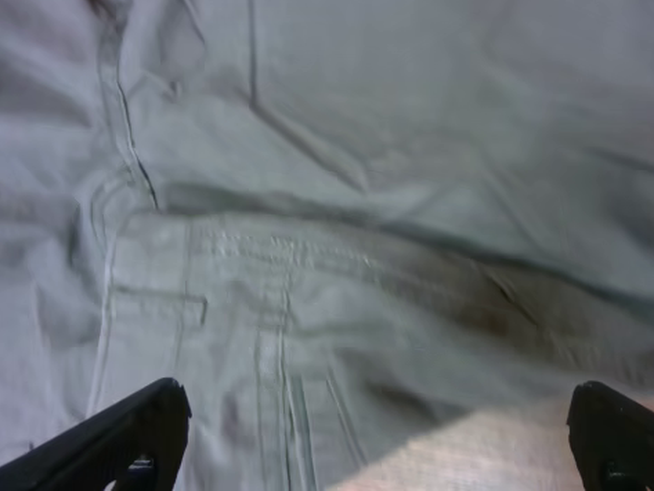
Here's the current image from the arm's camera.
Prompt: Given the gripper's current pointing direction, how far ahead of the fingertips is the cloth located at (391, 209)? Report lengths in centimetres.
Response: around 13.1 cm

